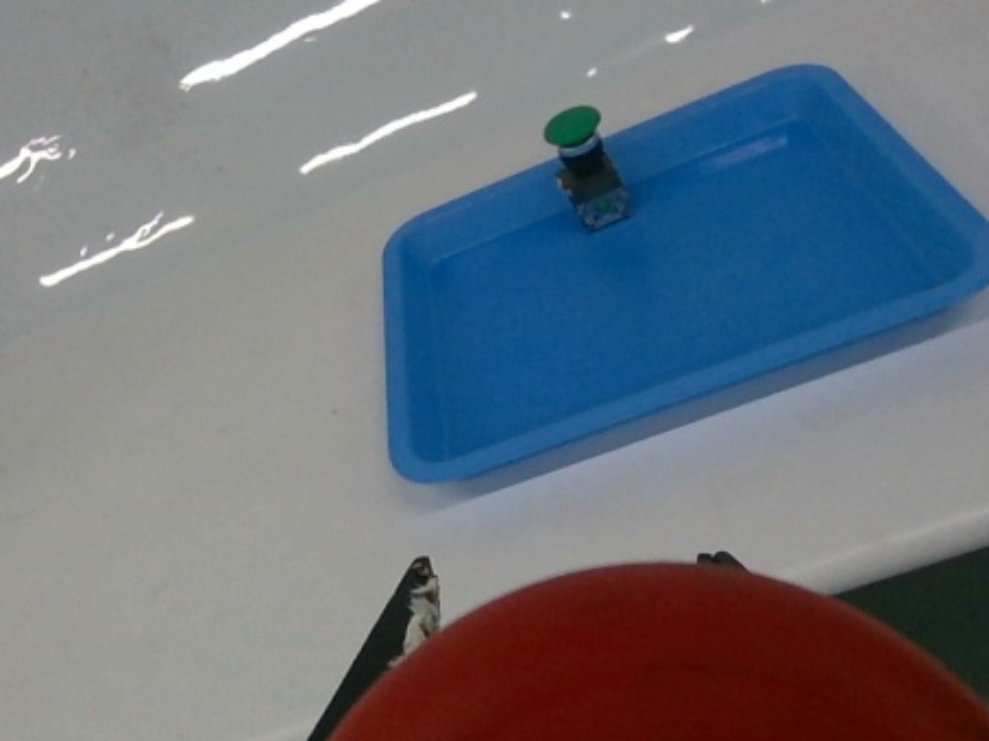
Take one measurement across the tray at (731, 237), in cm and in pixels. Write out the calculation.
Actual span ≈ 32.3 cm
Opposite edges: (387, 365), (928, 165)
Apparent span = sqrt((928 - 387)^2 + (365 - 165)^2) = 577 px
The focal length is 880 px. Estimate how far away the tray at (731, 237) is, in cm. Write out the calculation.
Distance = focal length * actual span / apparent span = 880 * 32.3 / 577 = 49.3 cm
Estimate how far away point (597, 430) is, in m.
0.436
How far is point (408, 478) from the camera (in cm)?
46.2
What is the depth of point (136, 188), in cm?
78.9
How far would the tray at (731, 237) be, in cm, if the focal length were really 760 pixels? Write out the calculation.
Distance = focal length * actual span / apparent span = 760 * 32.3 / 577 = 42.5 cm
